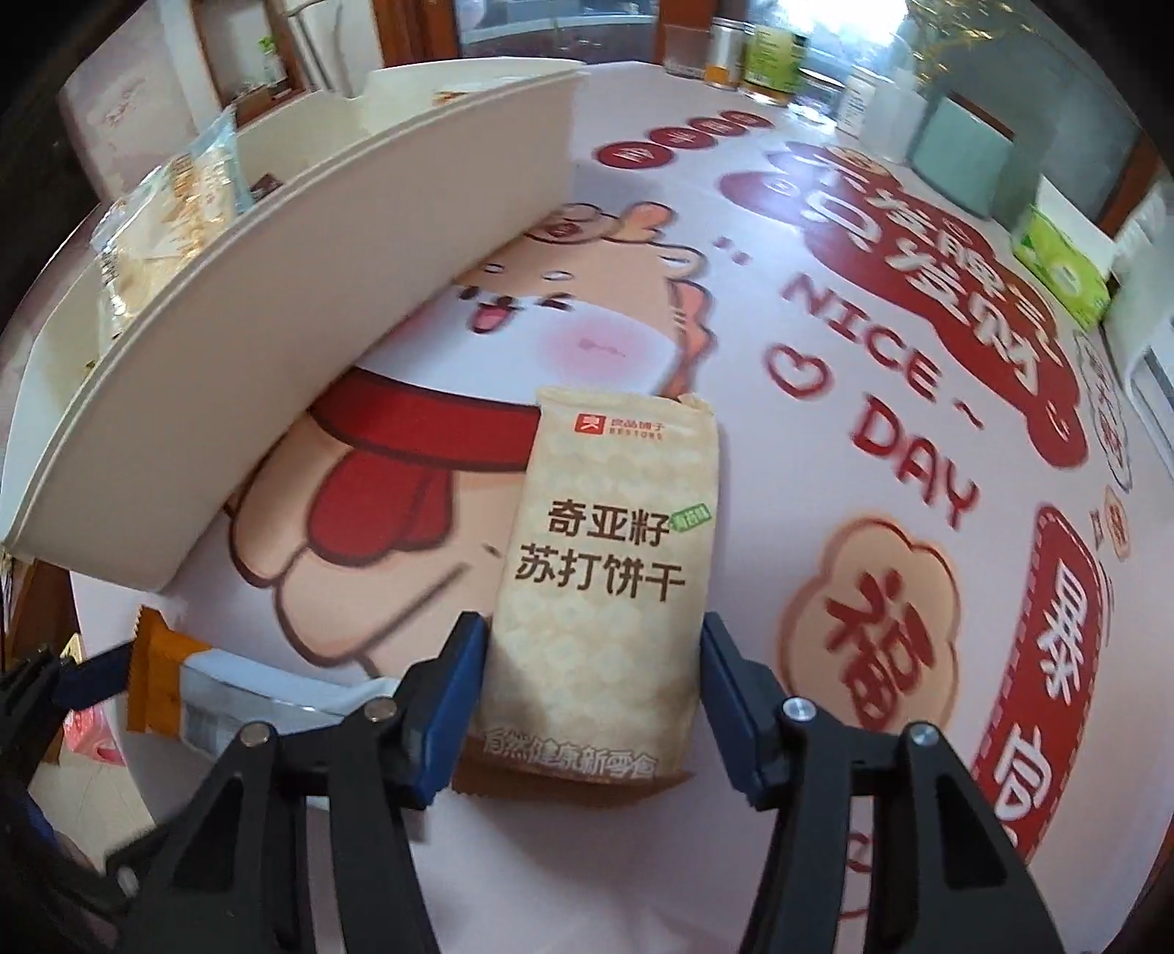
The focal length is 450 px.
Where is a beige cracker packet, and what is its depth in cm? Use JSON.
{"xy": [588, 693], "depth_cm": 10.5}
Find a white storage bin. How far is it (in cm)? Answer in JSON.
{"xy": [483, 183], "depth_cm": 14.8}
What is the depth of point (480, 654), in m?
0.106
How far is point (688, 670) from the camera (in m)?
0.106
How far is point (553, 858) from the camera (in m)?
0.098
